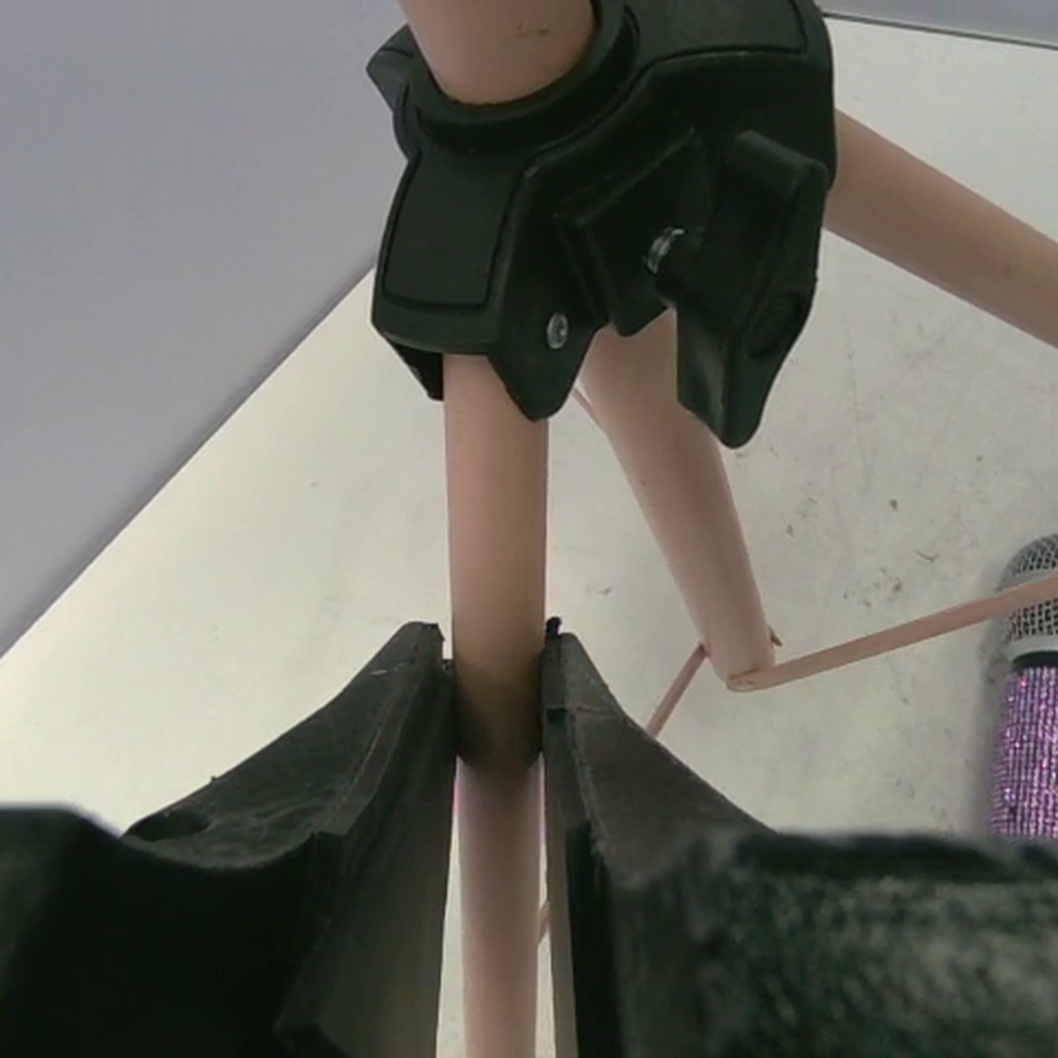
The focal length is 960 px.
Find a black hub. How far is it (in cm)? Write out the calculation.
Position in the image: (602, 188)
Edge pixels: (389, 223), (821, 223)
Size in pixels = 821 - 389 = 432 px
Physical size ≈ 4.8 cm
Distance = focal length × physical size / size in pixels = 960 × 4.8 / 432 = 10.7 cm
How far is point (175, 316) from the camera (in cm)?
53.1
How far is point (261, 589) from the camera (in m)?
0.500
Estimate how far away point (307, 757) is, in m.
0.092
